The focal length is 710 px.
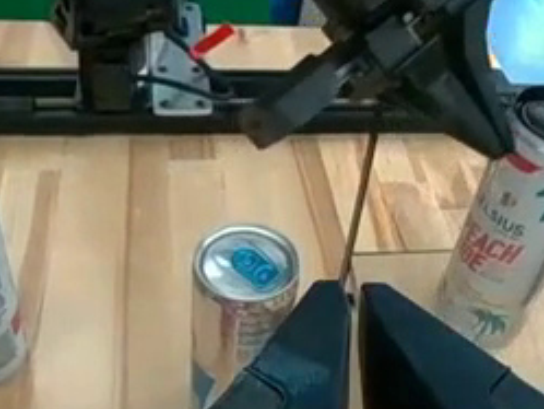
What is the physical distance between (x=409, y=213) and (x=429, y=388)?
1.706ft

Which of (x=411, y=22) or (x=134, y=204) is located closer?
(x=411, y=22)

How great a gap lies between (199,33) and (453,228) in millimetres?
328

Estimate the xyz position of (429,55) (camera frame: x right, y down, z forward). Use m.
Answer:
(0.071, -0.067, 0.316)

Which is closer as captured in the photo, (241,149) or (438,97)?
(438,97)

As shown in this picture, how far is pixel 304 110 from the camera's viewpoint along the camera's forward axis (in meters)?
0.297

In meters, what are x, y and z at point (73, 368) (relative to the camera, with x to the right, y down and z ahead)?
(-0.124, 0.103, 0.451)

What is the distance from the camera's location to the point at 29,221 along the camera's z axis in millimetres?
539

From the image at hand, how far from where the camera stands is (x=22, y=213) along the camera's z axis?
1.786 feet

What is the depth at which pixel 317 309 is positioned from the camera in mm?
93

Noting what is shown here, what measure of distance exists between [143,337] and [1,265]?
0.376 ft

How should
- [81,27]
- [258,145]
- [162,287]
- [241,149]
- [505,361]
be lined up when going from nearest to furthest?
[258,145] → [505,361] → [162,287] → [81,27] → [241,149]

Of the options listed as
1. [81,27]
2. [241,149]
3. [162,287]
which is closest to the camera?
[162,287]

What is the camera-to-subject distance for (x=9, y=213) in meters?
0.543

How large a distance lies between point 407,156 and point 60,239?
1.005 ft

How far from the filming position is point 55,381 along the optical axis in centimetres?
44.4

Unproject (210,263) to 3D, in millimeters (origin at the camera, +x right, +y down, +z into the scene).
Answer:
(-29, 29, 349)

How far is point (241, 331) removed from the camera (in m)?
0.348

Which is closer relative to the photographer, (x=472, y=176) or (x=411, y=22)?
(x=411, y=22)

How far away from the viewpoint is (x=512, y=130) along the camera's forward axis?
35.1 cm

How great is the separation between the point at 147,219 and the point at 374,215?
0.181 metres

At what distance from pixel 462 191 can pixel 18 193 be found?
0.364 metres

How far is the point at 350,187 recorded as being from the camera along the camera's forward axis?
600 mm
